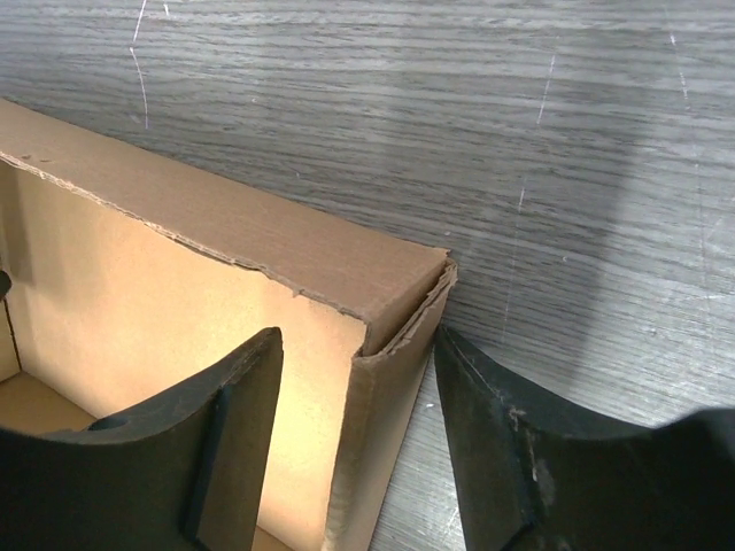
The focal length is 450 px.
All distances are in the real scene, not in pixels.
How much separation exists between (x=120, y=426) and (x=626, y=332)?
0.404ft

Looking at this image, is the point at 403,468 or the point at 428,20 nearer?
the point at 428,20

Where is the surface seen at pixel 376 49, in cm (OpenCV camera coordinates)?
(0.4, -6.5, 12.7)

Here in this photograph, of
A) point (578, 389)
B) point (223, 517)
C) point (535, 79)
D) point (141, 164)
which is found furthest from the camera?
point (141, 164)

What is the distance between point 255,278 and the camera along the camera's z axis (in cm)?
17.6

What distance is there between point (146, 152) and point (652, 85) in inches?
6.73

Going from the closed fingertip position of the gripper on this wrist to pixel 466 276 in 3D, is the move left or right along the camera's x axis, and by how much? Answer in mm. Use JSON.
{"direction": "right", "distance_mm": 35}

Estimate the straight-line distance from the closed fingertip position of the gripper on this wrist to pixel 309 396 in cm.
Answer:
5.0

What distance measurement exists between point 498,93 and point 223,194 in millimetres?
91

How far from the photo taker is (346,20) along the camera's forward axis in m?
0.128

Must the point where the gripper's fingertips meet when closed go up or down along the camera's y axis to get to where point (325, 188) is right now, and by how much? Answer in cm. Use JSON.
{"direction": "up", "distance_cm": 4.8}

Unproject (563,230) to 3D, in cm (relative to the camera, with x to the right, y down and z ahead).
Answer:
(5.5, -1.4, 12.2)

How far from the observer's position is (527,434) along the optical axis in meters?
0.066

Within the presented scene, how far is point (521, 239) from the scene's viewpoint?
0.127 meters

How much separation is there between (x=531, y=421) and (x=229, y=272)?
0.139 metres

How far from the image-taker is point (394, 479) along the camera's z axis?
0.595ft

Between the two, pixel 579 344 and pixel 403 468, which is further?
pixel 403 468

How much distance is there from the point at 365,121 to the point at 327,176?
0.073 ft

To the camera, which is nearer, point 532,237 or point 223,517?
point 223,517

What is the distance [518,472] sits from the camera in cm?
7.0

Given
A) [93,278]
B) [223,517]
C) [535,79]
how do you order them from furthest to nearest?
[93,278] > [535,79] > [223,517]

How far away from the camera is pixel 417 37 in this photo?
121mm

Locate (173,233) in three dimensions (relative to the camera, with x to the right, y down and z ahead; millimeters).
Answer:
(-49, -12, 117)

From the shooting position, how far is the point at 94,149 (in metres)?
0.168

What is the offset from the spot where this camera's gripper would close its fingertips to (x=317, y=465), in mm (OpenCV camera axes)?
(-17, 64, 49)

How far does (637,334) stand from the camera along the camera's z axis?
0.400 feet

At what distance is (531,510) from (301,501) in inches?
6.81
